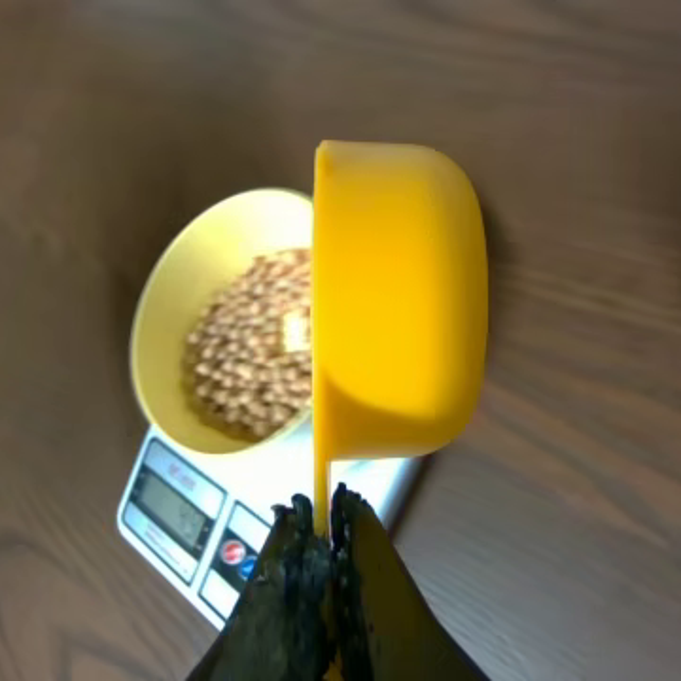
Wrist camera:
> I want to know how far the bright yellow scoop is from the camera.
Around 9.7 centimetres.
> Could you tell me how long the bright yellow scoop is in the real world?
My estimate is 5.4 centimetres.
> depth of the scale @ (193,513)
Around 32.9 centimetres.
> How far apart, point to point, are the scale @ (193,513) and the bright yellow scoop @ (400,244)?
About 26.8 centimetres, straight-line.
